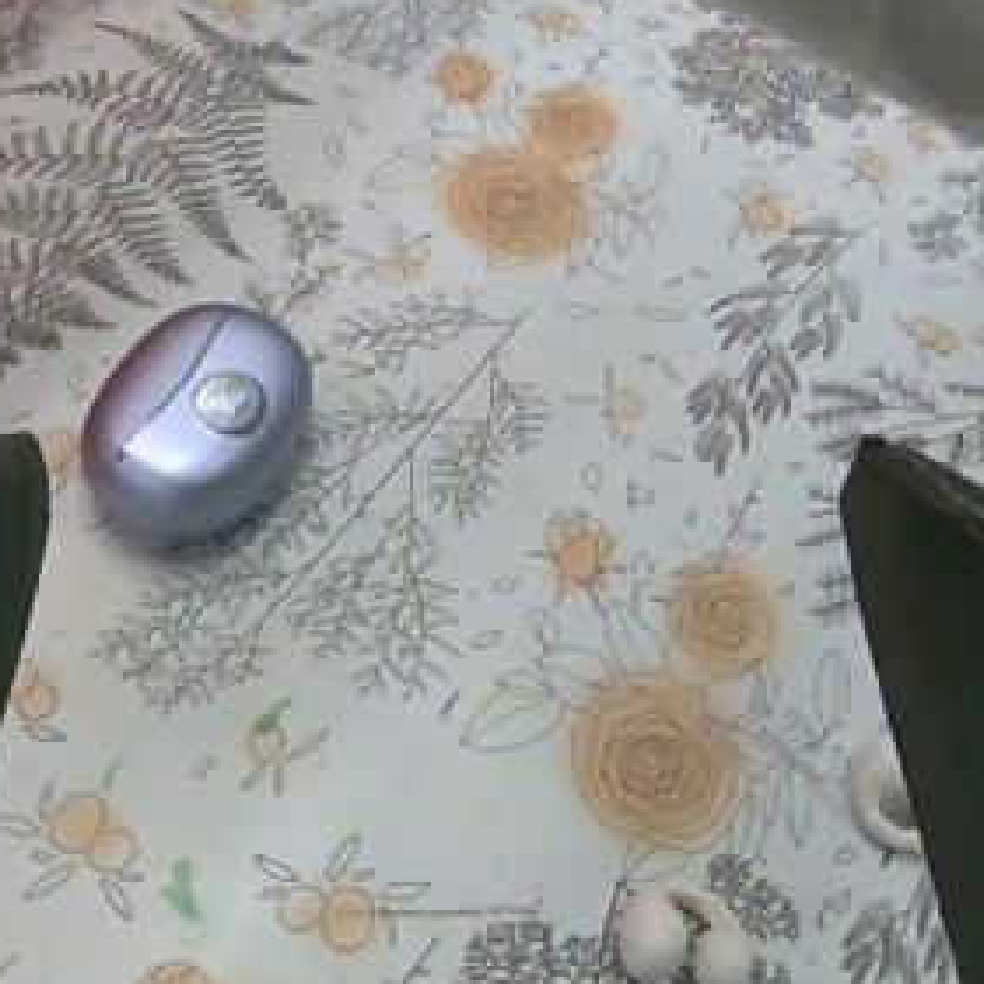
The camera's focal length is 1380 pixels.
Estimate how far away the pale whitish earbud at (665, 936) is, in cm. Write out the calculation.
True size: about 2.9 cm
Edges: (616, 928), (754, 951)
Size in pixels = sqrt((754 - 616)^2 + (951 - 928)^2) = 140 px
Depth = focal length * true size / size in pixels = 1380 * 2.9 / 140 = 28.6 cm
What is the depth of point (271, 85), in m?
0.437
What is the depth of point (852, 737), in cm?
32.4
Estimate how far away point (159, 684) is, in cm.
31.2
